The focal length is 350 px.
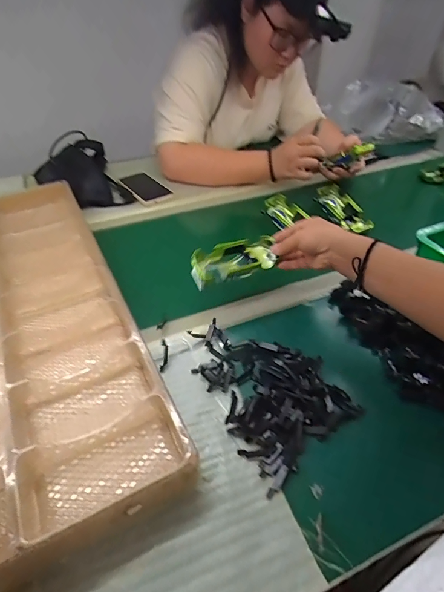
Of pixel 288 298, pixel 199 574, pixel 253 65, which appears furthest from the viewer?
pixel 253 65

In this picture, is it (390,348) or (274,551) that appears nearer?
(274,551)

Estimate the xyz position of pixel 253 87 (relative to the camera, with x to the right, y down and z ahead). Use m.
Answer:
(0.080, -0.536, 0.899)

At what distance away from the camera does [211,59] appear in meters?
0.81

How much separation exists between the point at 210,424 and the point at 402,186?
0.86 m

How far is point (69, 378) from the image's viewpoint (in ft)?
1.42

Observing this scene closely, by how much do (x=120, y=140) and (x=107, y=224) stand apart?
1200 millimetres

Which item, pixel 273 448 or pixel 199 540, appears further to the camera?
pixel 273 448

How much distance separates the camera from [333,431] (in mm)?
386

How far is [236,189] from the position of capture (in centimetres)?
81.1

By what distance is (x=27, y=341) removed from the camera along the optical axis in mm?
468

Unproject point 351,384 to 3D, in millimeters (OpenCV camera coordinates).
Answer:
(160, 110, 432)

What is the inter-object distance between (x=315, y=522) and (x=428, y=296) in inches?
10.22

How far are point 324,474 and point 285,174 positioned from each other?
0.62 m

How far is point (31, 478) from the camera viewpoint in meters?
0.33

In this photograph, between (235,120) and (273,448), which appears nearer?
(273,448)

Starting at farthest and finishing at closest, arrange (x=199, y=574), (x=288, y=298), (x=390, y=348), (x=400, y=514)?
(x=288, y=298) > (x=390, y=348) > (x=400, y=514) > (x=199, y=574)

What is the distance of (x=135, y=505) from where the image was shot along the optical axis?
0.31 meters

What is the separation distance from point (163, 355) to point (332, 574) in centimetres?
28.1

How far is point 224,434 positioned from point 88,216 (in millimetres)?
541

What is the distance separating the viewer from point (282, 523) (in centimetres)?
32.4

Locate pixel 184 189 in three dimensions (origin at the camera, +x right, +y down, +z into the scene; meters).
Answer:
(-0.086, -0.241, 0.794)

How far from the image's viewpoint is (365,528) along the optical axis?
322 millimetres
